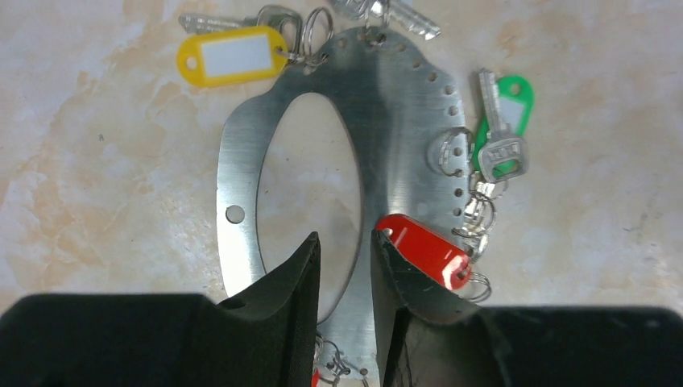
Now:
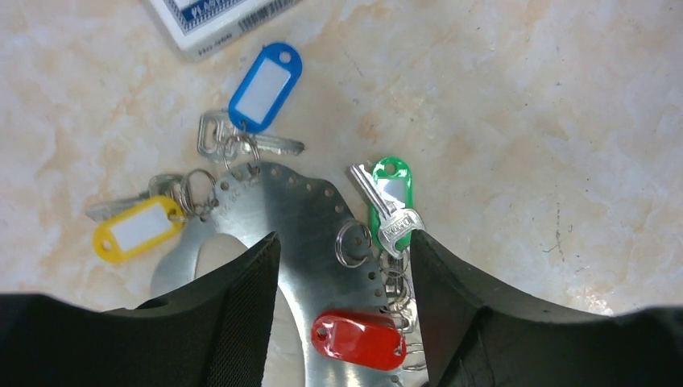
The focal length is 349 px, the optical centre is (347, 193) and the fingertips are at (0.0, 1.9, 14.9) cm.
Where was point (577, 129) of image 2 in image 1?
out of view
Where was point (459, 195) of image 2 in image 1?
[569, 143]
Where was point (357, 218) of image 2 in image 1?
[466, 126]
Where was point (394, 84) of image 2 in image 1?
[552, 0]
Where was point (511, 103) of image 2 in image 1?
[658, 66]
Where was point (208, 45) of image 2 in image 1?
out of view
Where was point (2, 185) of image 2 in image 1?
out of view
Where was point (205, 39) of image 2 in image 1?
out of view
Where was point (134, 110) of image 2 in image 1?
out of view
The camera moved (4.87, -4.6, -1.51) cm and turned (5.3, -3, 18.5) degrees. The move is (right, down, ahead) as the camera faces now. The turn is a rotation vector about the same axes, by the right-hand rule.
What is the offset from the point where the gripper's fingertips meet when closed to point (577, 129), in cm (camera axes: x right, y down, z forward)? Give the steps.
In image 1: out of view, so can't triangulate
Estimated depth ~ 18.6 cm
Right of the camera ~ 12.5 cm
Down from the camera ~ -3.5 cm
Offset = (right, down, depth) - fingertips = (12.5, -3.5, 18.6) - (0.0, 1.9, 14.9) = (12.5, -5.4, 3.7) cm
Between the fingers? no
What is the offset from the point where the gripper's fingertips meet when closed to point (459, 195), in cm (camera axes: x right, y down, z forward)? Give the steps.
In image 1: (569, 143)
Lens distortion: small
With the camera's turn undone = (569, 143) rotated by (-5.3, 3, -18.5) degrees = (568, 102)
Parallax in x = 568 - 459 = 109 px
Pixels from centre = 568 - 347 = 221 px
Depth = (focal length * move right - pixels from centre * move ahead) / parallax = (349 * 4.87 - 221 * (-1.51)) / 109 = (1699.63 - (-333.71)) / 109 = 2033.34 / 109 = 18.7 cm
Right of the camera = (x - centre x) * depth / focal length = (459 - 347) * 18.7 / 349 = 6.0 cm
Down from the camera = (y - centre y) * depth / focal length = (195 - 193) * 18.7 / 349 = 0.1 cm
Offset = (right, down, depth) - fingertips = (6.0, 0.1, 18.7) - (0.0, 1.9, 14.9) = (6.0, -1.8, 3.8) cm
Between the fingers? no
